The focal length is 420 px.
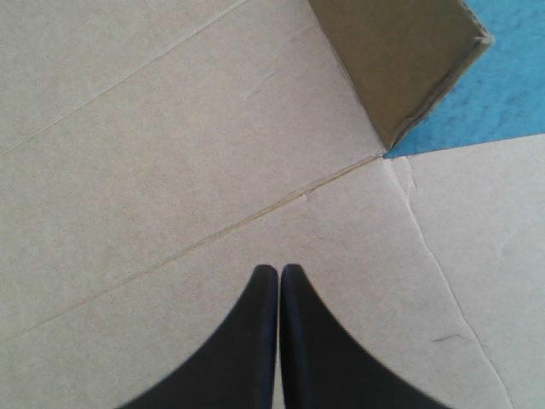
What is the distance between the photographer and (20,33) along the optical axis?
24.6 cm

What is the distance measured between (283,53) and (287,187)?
0.07 metres

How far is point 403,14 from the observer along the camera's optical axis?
13.0 centimetres

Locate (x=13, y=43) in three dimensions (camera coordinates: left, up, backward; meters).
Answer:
(0.150, 0.082, -0.247)

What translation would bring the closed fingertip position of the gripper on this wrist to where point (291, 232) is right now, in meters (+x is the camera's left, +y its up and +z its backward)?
(-0.008, 0.009, -0.078)

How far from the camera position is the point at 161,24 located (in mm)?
224

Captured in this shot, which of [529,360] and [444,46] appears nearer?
[444,46]

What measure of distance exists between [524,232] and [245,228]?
0.399 ft

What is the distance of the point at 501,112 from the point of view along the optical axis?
0.18m

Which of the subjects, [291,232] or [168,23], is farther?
[168,23]

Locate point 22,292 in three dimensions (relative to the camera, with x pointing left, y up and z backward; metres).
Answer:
(0.138, -0.060, -0.236)

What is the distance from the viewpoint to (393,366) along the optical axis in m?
0.19

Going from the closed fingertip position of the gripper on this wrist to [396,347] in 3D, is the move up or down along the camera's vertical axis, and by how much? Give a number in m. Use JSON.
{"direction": "down", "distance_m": 0.039}

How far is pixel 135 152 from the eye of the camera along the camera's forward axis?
0.22 m

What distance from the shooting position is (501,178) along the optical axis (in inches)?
7.08

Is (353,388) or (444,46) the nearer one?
(353,388)

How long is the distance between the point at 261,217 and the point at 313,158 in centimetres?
3.9

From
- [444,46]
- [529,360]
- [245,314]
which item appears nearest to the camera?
[245,314]

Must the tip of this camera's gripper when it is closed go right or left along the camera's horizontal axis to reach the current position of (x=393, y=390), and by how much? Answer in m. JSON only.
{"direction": "right", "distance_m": 0.017}

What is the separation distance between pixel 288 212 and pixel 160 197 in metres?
0.07

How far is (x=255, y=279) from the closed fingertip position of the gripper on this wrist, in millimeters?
18

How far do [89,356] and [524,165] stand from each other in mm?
229

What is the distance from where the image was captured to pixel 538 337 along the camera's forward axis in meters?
0.17

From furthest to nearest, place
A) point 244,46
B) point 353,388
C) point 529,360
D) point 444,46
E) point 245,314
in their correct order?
point 244,46
point 529,360
point 444,46
point 245,314
point 353,388

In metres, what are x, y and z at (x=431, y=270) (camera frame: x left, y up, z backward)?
(-0.070, -0.037, -0.185)

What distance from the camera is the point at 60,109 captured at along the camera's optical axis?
0.777 feet

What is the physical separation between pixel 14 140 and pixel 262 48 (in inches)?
6.00
